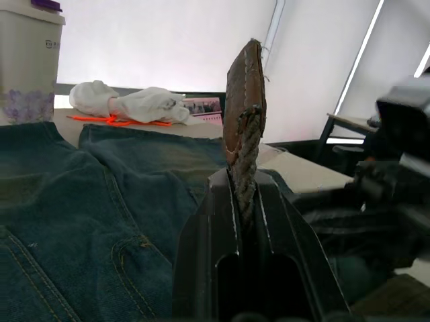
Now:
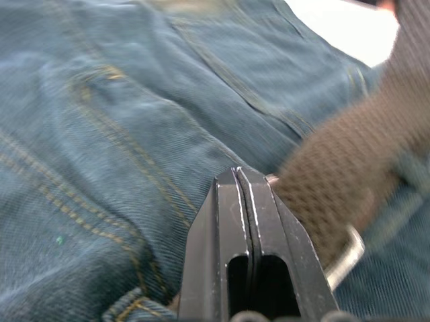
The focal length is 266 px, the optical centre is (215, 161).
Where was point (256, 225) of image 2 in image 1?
on the gripper
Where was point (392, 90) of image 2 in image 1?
hidden
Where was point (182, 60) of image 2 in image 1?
hidden
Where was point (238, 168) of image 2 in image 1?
on the gripper
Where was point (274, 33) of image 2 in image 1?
hidden
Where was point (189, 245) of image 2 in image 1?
on the gripper
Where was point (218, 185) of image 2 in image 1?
on the gripper
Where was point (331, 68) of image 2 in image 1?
hidden
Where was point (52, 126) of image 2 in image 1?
[94, 289]
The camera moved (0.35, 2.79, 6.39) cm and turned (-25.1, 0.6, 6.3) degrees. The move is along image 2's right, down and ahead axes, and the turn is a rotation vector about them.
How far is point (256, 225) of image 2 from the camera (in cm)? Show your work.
In image 1: it moves with the camera, so can't triangulate
Estimated depth ≈ 6.3 cm
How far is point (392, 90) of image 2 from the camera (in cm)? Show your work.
In image 1: hidden, so can't triangulate
Estimated depth ≈ 11.9 cm
